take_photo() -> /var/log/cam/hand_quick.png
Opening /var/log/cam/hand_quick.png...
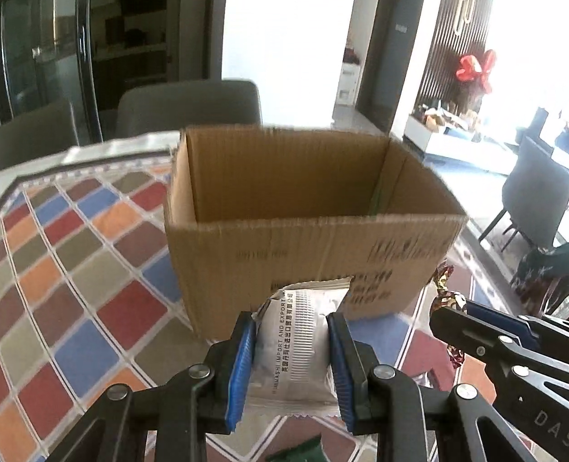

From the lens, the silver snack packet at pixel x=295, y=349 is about 9.5cm away.
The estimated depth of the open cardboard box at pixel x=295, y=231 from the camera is 16.3cm.
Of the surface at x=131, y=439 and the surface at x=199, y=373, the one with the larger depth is the surface at x=199, y=373.
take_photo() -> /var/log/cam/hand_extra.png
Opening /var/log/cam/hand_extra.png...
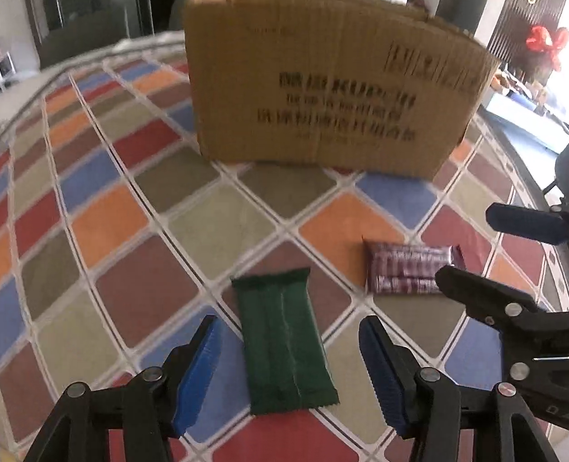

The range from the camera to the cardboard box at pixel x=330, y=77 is 17.1cm.
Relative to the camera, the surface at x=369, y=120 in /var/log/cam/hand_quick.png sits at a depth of 307.4cm.
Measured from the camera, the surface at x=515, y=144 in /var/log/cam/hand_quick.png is 248.9cm away.
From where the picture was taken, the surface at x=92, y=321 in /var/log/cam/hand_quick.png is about 24.3cm away.
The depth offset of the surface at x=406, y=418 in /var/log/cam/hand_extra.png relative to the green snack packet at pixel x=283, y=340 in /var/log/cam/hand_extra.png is -10.0cm.
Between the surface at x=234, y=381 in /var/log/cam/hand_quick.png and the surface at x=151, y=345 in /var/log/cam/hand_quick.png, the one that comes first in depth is the surface at x=234, y=381 in /var/log/cam/hand_quick.png.
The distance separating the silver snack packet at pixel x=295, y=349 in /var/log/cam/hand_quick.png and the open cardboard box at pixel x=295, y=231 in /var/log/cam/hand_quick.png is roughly 8.1cm.
